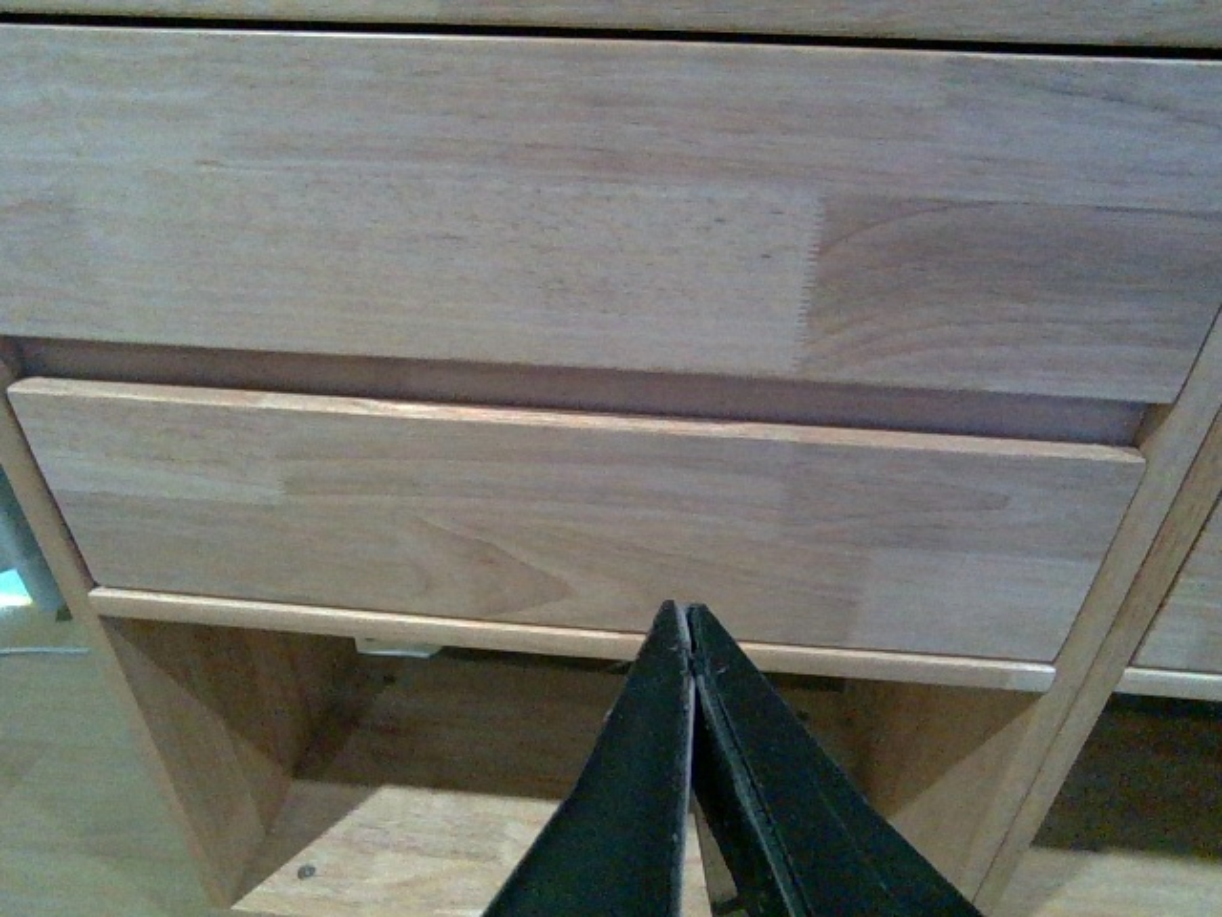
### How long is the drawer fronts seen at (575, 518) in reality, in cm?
54.5 cm

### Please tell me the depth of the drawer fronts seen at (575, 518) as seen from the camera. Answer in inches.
15.2 in

